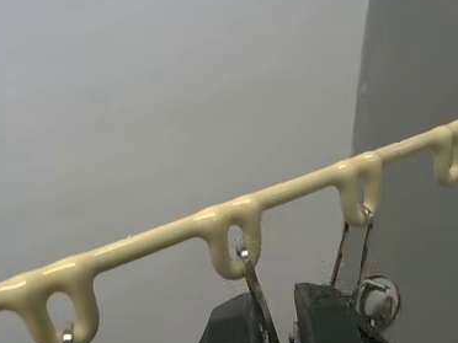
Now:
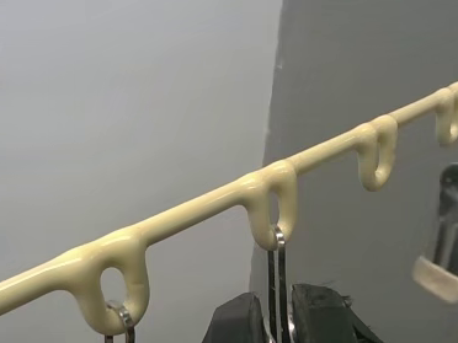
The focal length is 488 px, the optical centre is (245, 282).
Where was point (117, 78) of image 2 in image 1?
[210, 114]
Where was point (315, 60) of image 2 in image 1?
[399, 84]
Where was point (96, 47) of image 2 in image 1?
[192, 88]
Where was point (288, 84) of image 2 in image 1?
[372, 109]
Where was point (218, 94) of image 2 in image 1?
[303, 123]
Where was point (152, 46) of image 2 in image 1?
[242, 83]
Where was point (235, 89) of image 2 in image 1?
[320, 117]
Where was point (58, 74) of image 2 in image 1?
[159, 114]
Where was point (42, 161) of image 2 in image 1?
[144, 194]
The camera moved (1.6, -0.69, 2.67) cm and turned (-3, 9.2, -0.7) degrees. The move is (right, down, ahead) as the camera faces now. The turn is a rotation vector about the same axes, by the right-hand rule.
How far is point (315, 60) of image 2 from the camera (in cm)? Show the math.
In image 1: (399, 84)
Lens distortion: small
Without the rotation = (399, 84) rotated by (3, -9.2, 0.7) degrees = (321, 63)
Parallax in x = 321 - 315 = 6 px, too small to triangulate
Depth ≈ 81.3 cm
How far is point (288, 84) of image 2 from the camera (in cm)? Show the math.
In image 1: (372, 109)
Lens distortion: small
Without the rotation = (372, 109) rotated by (3, -9.2, 0.7) degrees = (295, 86)
Parallax in x = 295 - 288 = 7 px, too small to triangulate
Depth ≈ 85.8 cm
